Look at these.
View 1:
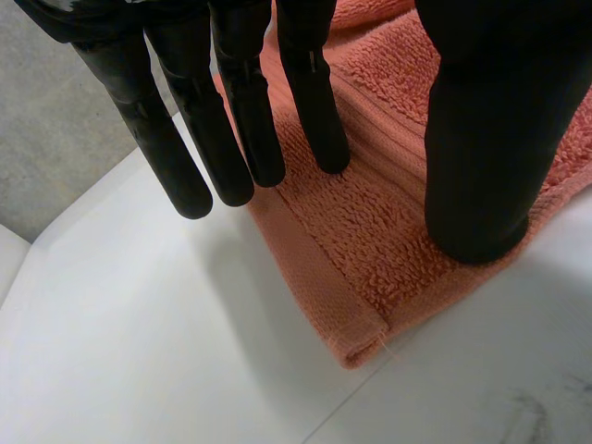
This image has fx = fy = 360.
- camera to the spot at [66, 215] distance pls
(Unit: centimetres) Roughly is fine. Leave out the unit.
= 50
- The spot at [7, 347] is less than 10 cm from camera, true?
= nope
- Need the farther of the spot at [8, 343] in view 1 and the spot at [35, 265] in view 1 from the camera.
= spot at [35, 265] in view 1
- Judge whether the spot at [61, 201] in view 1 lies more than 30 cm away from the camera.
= yep
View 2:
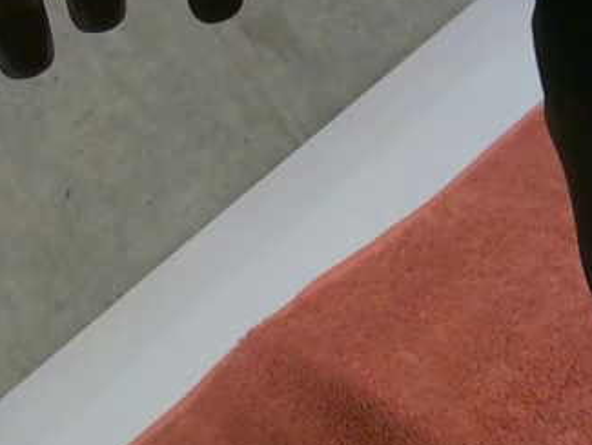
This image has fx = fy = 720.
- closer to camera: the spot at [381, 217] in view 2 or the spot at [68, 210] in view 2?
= spot at [381, 217] in view 2
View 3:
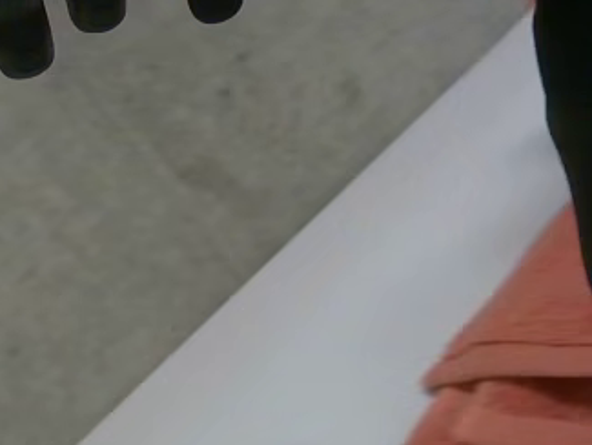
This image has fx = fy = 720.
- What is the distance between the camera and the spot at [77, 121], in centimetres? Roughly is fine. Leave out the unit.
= 63
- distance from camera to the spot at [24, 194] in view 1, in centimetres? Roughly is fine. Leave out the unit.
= 51
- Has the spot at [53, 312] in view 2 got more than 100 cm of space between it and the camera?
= nope
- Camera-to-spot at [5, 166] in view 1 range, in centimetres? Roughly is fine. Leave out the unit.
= 49
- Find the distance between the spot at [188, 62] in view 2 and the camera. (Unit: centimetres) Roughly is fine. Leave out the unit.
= 65
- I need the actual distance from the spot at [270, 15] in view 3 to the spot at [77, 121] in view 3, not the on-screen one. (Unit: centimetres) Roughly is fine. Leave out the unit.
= 22
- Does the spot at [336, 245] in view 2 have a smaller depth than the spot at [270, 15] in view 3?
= yep
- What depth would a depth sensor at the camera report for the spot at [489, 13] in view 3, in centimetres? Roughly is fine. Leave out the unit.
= 82
